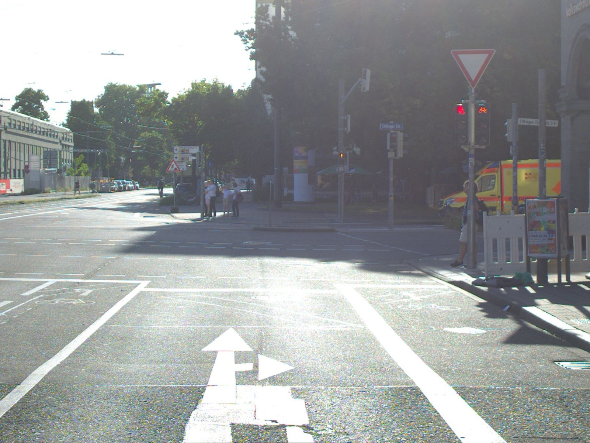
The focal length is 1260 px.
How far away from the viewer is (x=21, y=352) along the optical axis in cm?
1141

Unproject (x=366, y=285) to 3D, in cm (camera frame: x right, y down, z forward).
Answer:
(116, 103, 2043)

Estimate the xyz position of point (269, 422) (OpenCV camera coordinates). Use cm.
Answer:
(-17, 131, 827)

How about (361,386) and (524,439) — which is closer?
(524,439)

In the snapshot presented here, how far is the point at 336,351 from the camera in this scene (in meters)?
12.2

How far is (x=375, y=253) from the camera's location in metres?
30.4

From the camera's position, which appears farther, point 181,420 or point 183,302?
point 183,302

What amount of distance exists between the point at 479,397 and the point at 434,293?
9.63 metres

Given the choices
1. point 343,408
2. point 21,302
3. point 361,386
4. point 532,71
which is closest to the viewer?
point 343,408

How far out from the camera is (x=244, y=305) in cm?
1636

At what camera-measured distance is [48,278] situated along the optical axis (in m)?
20.4

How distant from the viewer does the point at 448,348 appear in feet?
41.2

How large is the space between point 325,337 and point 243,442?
5.48 metres

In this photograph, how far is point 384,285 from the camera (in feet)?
68.2

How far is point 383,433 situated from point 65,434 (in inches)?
78.5

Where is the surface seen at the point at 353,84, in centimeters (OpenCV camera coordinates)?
(259, -602, 5612)

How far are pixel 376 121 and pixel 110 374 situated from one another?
174 feet

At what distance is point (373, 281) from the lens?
70.3ft

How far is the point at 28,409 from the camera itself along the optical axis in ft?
27.9

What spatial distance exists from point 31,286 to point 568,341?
28.4 feet

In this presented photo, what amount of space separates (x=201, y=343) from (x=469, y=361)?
2.62 m

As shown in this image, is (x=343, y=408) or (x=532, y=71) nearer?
(x=343, y=408)

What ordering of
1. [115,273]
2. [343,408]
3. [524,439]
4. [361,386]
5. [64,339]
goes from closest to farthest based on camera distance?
[524,439], [343,408], [361,386], [64,339], [115,273]
